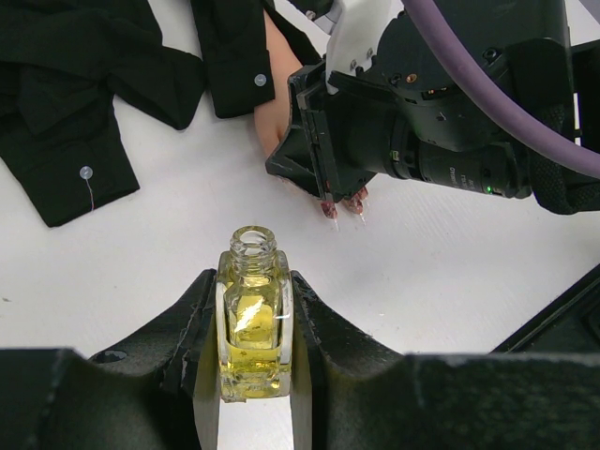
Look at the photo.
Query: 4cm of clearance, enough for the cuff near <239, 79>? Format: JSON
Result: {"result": false}
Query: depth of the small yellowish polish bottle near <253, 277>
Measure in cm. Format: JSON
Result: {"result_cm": 11.7}
